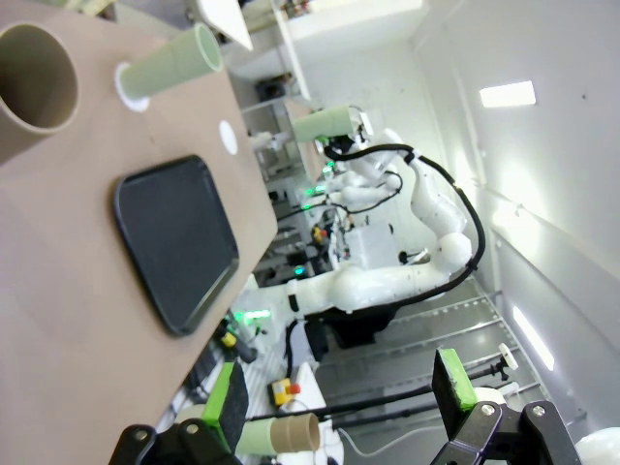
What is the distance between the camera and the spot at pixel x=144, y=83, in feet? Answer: 1.6
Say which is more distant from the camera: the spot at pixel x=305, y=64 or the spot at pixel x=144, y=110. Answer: spot at pixel x=305, y=64
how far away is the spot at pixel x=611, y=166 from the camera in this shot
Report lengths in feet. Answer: 5.7
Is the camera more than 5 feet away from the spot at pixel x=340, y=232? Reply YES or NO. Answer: YES
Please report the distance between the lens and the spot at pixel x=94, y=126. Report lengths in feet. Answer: 1.4
